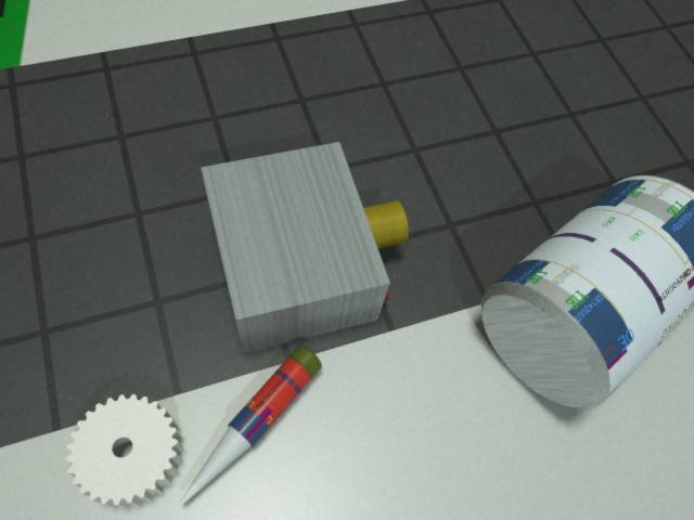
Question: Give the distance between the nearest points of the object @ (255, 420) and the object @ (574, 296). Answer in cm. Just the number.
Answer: 8.6

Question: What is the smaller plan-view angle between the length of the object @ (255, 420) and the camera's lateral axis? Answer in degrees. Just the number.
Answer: 51

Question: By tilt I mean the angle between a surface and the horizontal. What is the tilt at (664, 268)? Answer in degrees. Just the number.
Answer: 18

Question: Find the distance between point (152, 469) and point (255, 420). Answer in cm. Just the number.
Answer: 5.0

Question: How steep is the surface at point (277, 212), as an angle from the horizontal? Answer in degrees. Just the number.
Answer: 0

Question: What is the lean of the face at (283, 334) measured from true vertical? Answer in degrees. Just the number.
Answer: 0

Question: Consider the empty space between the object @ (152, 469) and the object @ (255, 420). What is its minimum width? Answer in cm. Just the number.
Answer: 0.9

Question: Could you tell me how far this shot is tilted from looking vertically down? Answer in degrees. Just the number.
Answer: 28

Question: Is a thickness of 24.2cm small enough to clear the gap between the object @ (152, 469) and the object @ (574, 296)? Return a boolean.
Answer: False

